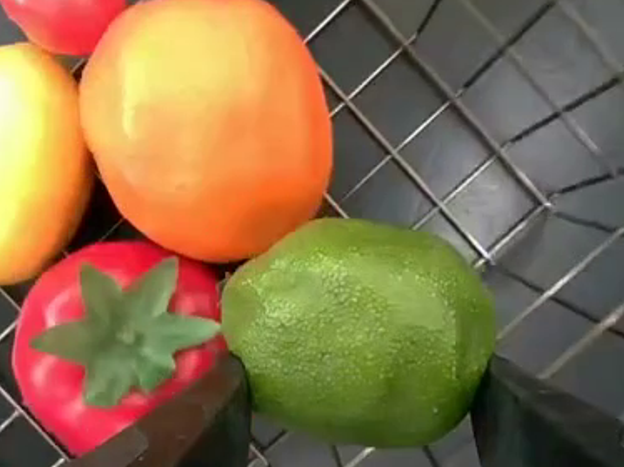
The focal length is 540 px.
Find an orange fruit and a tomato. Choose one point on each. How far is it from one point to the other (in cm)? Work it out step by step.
Orange fruit: pixel (202, 104), depth ≈ 13.2 cm
Tomato: pixel (117, 344), depth ≈ 14.3 cm
Gap across the image ≈ 6.5 cm
Depth gap = 14.3 - 13.2 = 1.1 cm
Distance = √(gap across the image² + depth gap²) = √(6.5² + 1.1²) = 6.6 cm
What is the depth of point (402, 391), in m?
0.097
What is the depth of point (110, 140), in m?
0.138
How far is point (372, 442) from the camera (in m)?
0.105
